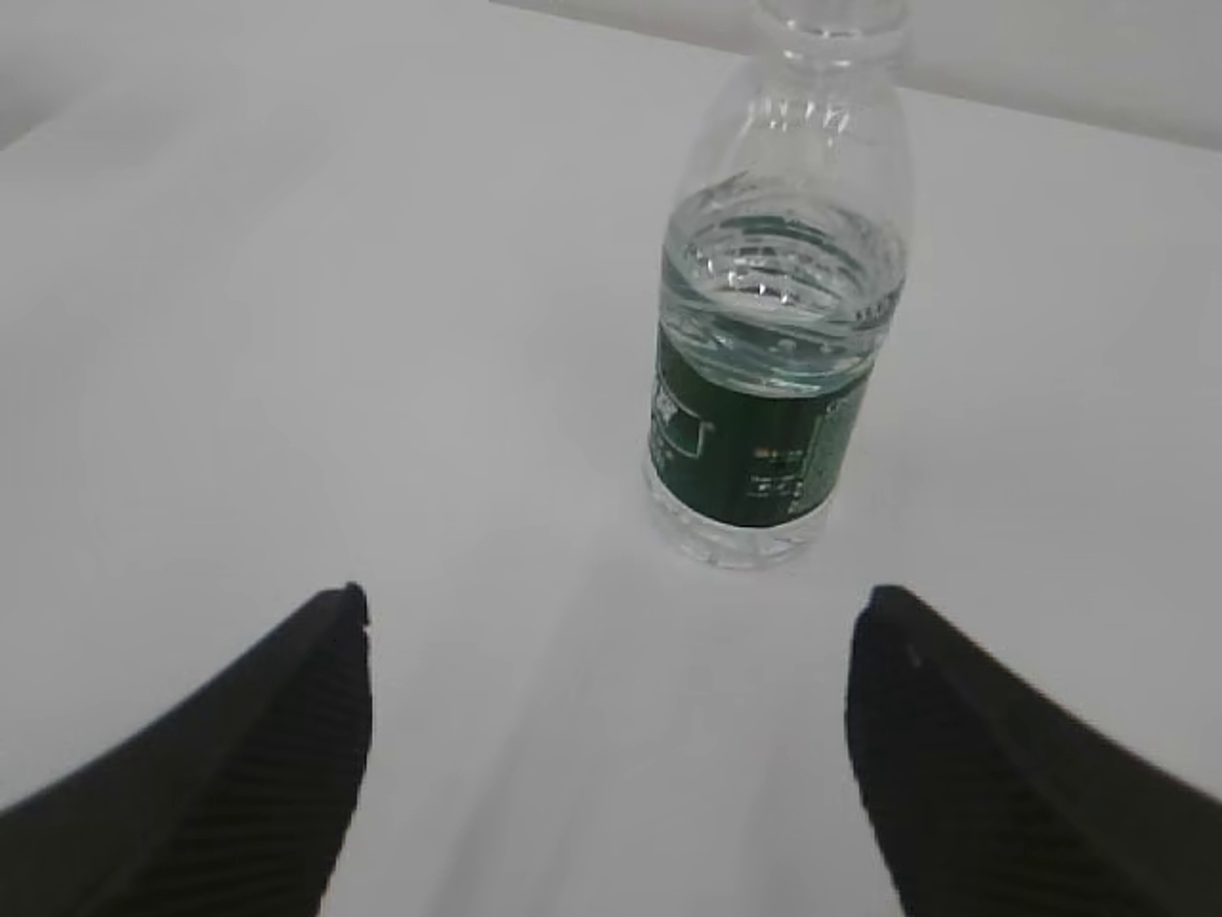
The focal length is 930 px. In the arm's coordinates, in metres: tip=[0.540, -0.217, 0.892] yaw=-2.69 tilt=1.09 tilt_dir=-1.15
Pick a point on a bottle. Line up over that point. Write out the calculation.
Bottle: pixel (774, 363)
Spot straight below the gripper: (574, 874)
Offset right in the picture ≈ 0.044 m
Offset up in the picture ≈ 0.093 m
Picture right, in the arm's axes = (cos(yaw), sin(yaw)) = (cos(-2.69), sin(-2.69)) = (-0.900, -0.436)
Picture up, in the arm's axes = (-sin(yaw), cos(yaw)) = (0.436, -0.900)
Move = offset right × picture right + offset up × picture up = 0.044 × (-0.900, -0.436) + 0.093 × (0.436, -0.900) = (0.001, -0.103) m
Goal = tip + move = (0.540, -0.217) + (0.001, -0.103) = (0.541, -0.320) m
Distance to move = √(0.001² + (-0.103)²) = 0.103 m
Lined up before moving (within 0.02 m)? 0.103 ≥ 0.02, so no
